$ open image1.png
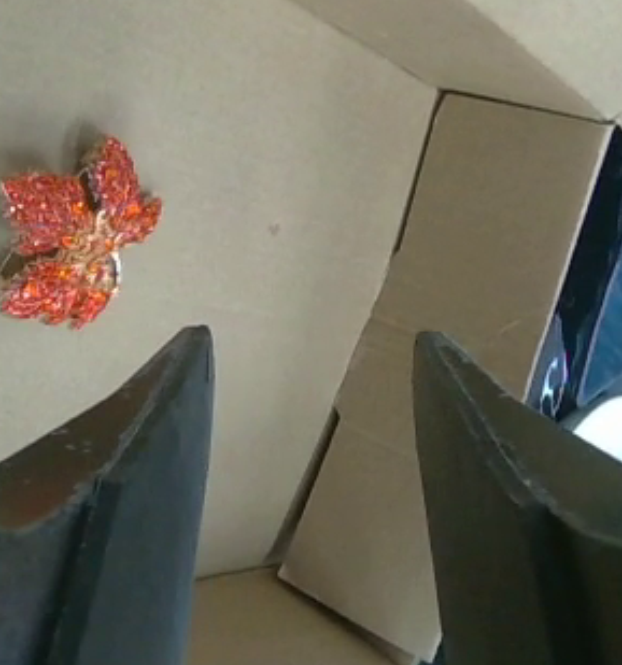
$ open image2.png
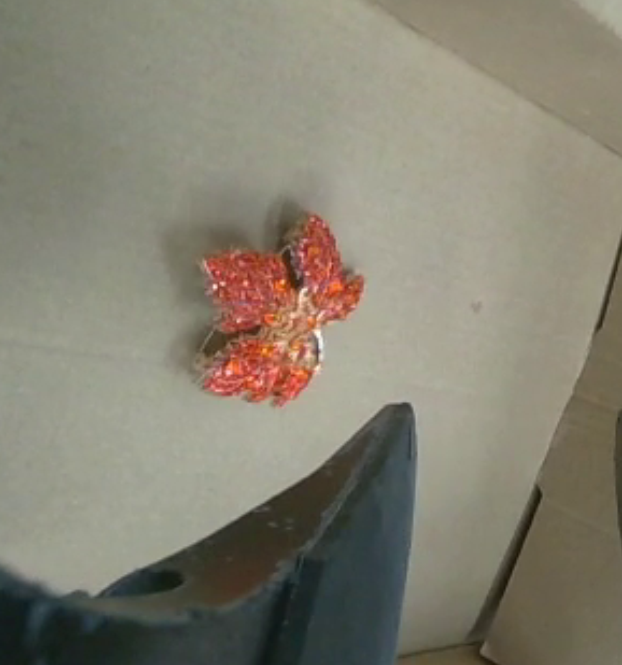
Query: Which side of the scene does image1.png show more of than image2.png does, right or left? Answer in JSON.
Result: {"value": "right"}
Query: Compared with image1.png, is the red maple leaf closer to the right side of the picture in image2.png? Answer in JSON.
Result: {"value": "yes"}
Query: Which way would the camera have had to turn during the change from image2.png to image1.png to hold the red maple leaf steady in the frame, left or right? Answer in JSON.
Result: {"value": "left"}
